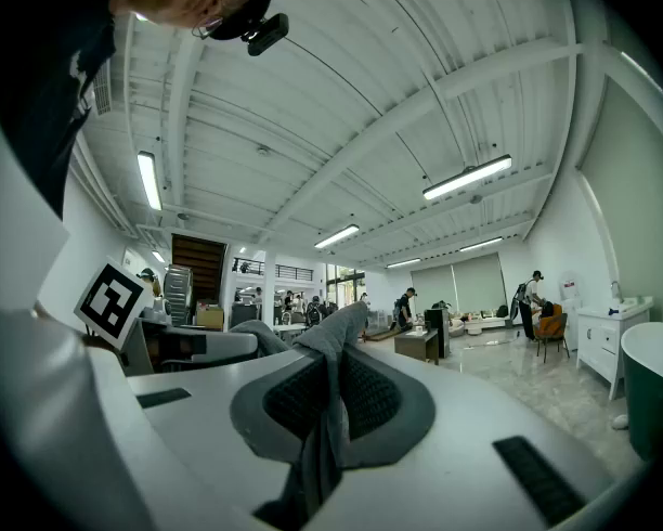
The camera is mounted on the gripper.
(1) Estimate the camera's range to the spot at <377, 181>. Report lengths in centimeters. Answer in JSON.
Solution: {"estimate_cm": 216.7}
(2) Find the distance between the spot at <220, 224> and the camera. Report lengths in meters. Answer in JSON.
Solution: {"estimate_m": 3.152}
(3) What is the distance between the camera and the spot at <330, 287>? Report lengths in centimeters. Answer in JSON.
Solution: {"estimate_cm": 554.8}
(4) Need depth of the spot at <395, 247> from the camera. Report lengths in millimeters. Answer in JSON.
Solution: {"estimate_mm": 4853}
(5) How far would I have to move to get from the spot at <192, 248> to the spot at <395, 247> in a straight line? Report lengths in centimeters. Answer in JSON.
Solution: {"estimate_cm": 573.1}
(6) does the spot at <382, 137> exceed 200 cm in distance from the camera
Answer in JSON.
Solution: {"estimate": false}
